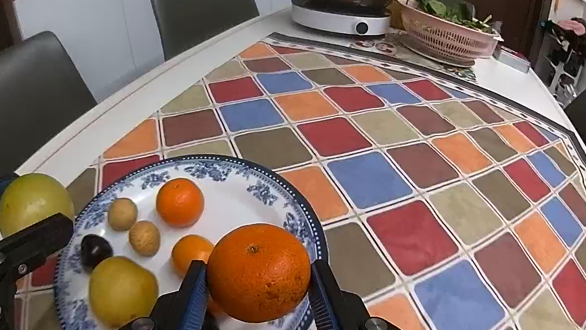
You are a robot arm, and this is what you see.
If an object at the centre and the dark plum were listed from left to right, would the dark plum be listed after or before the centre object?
before
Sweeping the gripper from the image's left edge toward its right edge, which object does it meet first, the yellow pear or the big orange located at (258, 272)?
the yellow pear
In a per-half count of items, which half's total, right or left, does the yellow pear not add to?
right
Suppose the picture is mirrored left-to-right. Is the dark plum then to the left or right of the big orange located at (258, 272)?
right
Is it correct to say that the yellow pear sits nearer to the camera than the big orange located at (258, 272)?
no
